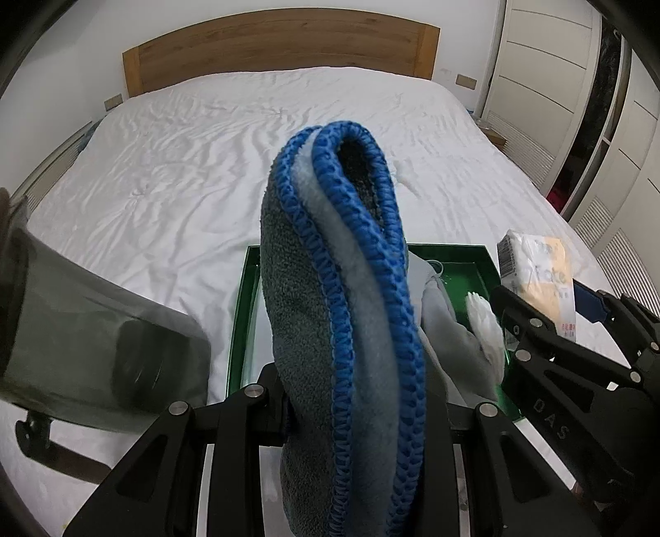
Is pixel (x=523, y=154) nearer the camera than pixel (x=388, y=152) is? No
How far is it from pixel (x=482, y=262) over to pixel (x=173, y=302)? 39.3 cm
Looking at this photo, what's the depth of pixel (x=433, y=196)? 40.1 cm
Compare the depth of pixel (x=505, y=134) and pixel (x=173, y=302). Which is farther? Pixel (x=505, y=134)
